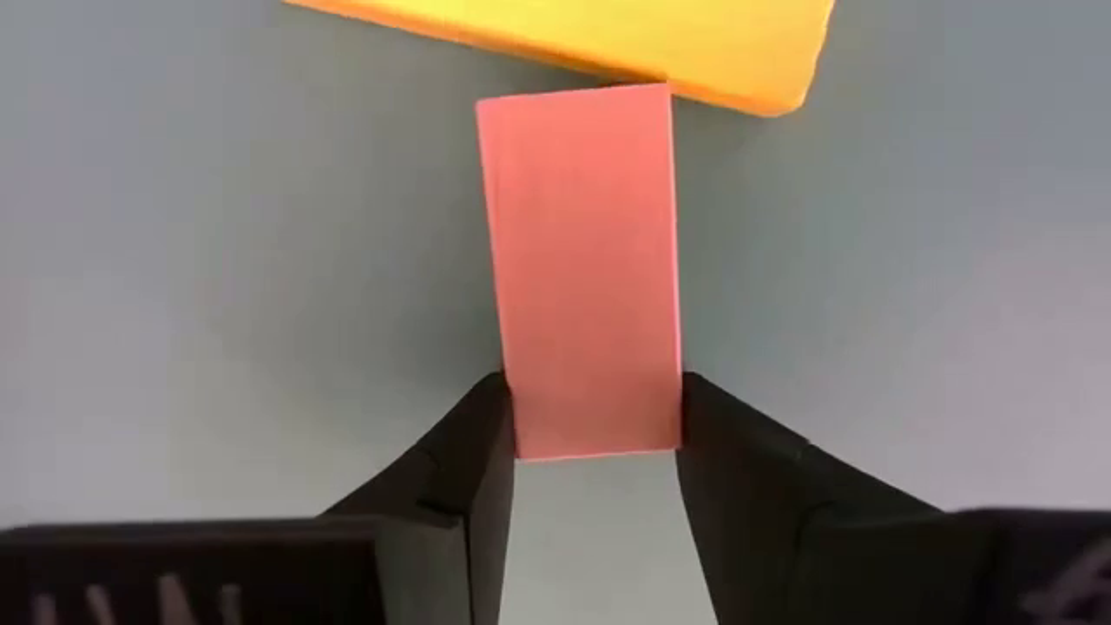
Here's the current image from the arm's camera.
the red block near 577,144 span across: 1in
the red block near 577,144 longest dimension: 2in
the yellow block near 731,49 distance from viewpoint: 3in
